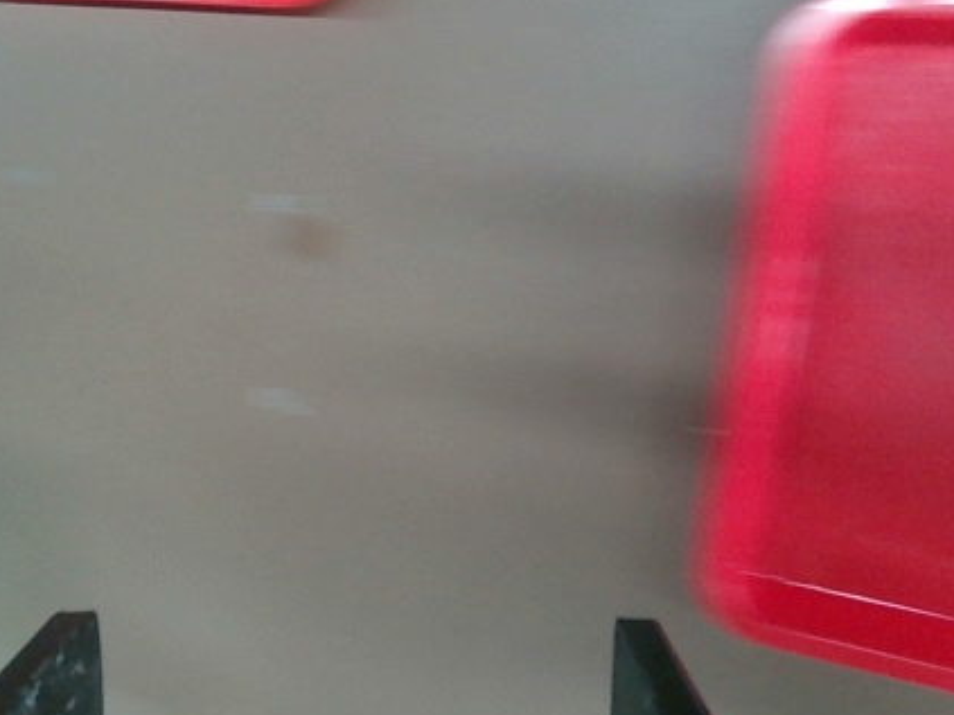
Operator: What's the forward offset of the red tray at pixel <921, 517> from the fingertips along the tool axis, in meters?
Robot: 0.277 m along the approach axis.
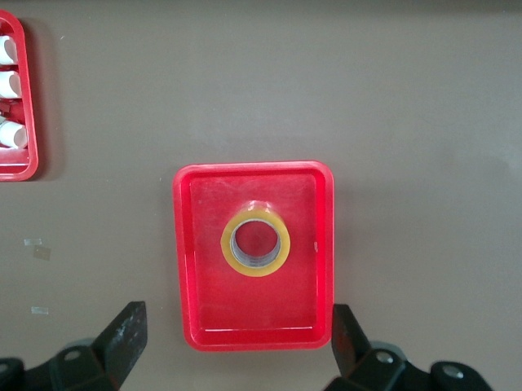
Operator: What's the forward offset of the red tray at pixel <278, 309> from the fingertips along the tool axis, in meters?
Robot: 0.399 m along the approach axis.
